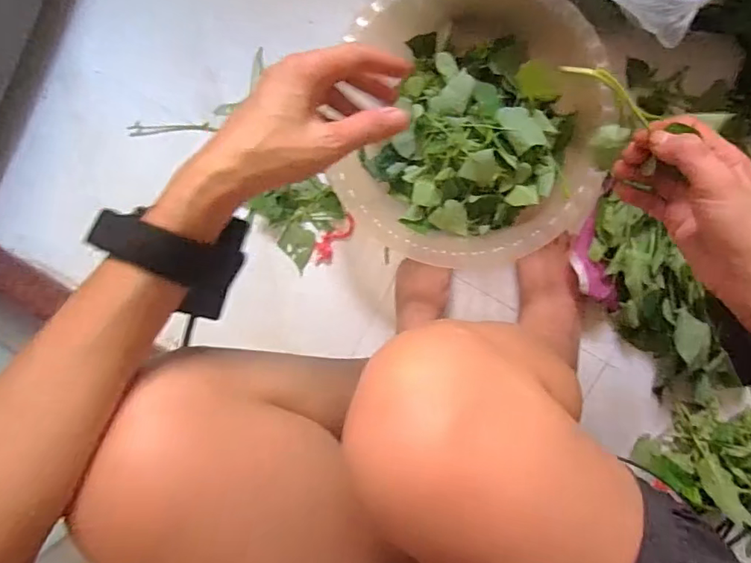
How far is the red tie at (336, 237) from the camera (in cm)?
69.1
